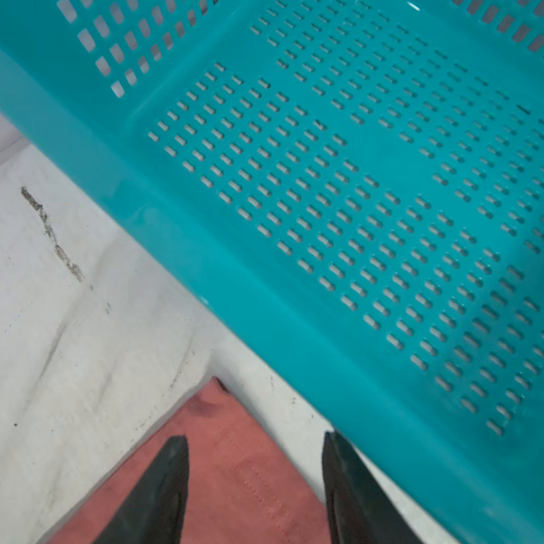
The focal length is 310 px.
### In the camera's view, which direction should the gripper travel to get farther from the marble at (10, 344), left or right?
right

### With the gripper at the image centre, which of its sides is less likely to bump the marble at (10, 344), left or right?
right

